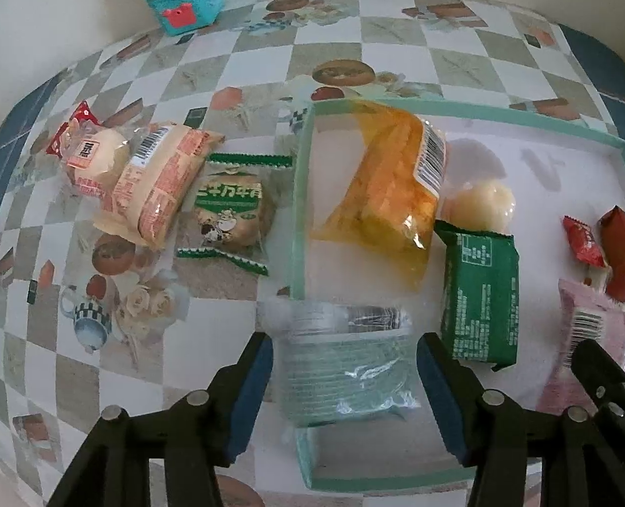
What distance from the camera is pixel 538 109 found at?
0.658 ft

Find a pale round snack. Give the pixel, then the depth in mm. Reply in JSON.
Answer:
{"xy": [486, 208], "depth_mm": 145}

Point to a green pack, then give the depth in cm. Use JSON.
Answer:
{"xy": [484, 302], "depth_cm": 13.8}

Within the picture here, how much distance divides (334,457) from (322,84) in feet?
0.897

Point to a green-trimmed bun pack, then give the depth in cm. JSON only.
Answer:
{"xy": [232, 213], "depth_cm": 18.1}

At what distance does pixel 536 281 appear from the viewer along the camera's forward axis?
16.1 centimetres

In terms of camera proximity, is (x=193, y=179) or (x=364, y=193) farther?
(x=193, y=179)

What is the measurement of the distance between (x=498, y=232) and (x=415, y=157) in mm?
63

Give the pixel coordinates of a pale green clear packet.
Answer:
(344,362)

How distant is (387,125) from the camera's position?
0.161 metres

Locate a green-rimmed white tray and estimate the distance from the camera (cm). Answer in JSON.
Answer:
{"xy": [302, 198], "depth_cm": 17.9}

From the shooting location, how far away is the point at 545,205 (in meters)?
0.175

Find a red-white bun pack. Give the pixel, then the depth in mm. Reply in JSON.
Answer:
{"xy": [90, 153], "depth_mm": 193}

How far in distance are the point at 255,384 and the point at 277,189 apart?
0.467ft

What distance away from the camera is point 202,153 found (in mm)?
208

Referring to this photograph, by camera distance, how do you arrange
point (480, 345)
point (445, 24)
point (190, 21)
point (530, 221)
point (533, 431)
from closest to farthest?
point (533, 431) → point (480, 345) → point (530, 221) → point (445, 24) → point (190, 21)

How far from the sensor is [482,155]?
0.192 metres

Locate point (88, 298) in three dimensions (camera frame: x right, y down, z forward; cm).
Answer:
(-18.7, 3.5, 20.2)

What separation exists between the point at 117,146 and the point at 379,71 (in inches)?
9.05

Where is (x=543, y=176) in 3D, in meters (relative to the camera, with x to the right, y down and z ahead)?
(0.176, -0.061, 0.181)

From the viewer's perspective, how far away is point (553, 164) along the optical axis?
0.183 metres

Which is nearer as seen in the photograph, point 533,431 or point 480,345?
point 533,431

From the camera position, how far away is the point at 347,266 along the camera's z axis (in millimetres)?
180
